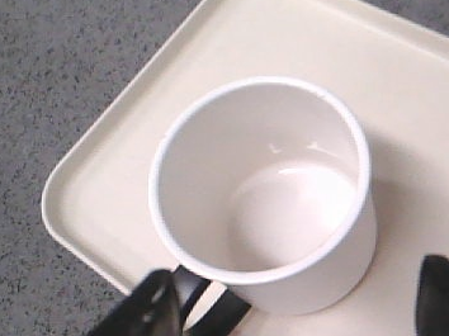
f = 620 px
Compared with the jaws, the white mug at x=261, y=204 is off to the left.
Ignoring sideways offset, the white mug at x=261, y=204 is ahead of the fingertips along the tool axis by 21 centimeters.
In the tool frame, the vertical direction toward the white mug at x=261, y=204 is down.
